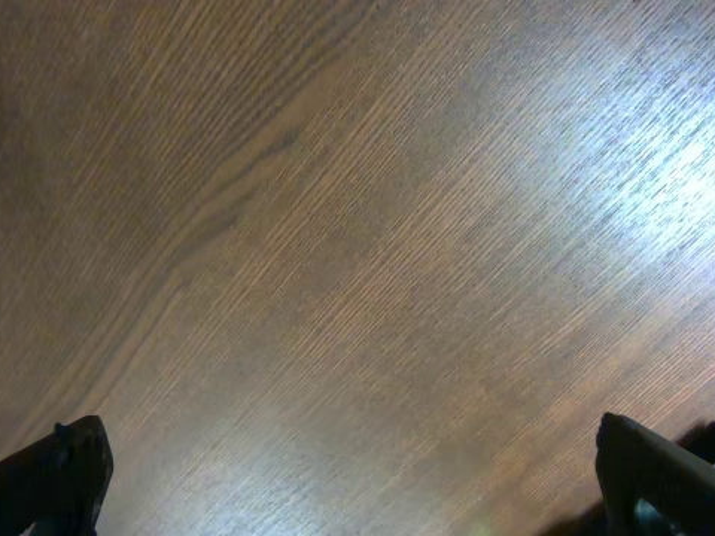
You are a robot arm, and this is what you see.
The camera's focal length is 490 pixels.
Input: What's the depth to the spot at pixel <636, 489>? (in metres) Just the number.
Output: 0.079
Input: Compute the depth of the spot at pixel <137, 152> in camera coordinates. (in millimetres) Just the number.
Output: 229
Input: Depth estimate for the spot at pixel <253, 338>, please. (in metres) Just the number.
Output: 0.271
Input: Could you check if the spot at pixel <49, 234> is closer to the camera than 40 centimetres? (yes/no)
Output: yes
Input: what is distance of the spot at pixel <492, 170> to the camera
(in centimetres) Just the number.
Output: 24.3
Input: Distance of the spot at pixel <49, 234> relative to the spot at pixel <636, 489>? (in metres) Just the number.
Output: 0.264
